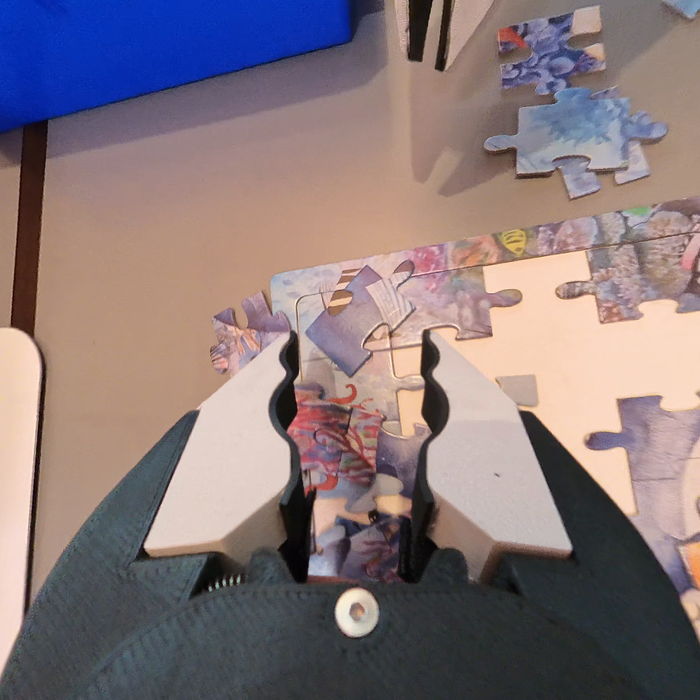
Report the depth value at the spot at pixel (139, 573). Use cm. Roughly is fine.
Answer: About 6 cm.
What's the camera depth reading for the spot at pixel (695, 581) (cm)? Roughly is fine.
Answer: About 13 cm.
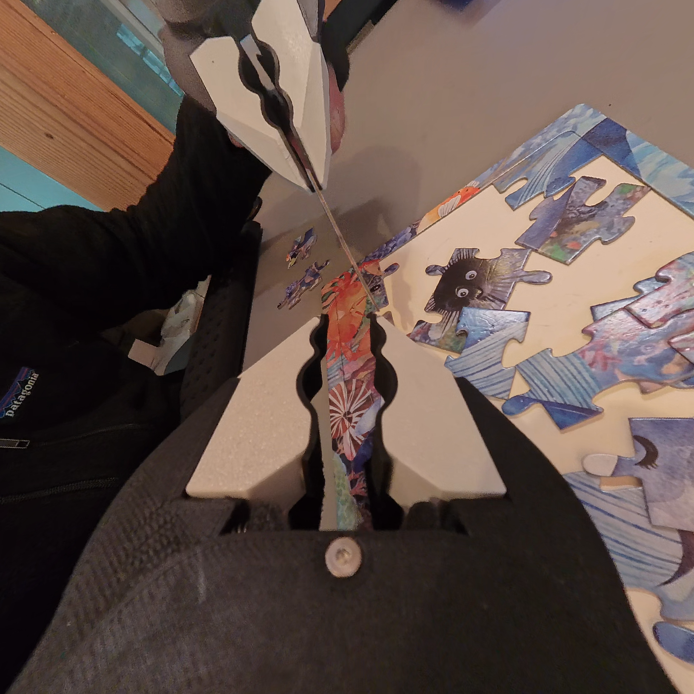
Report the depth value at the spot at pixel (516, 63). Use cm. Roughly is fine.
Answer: About 24 cm.
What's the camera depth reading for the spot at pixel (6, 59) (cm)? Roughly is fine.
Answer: About 48 cm.
